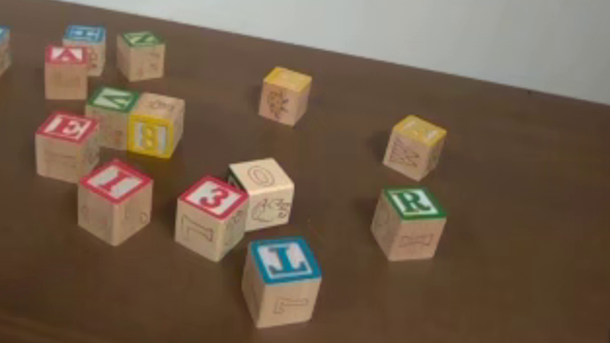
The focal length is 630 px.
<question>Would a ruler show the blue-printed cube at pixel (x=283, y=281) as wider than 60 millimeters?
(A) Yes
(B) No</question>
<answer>(B) No</answer>
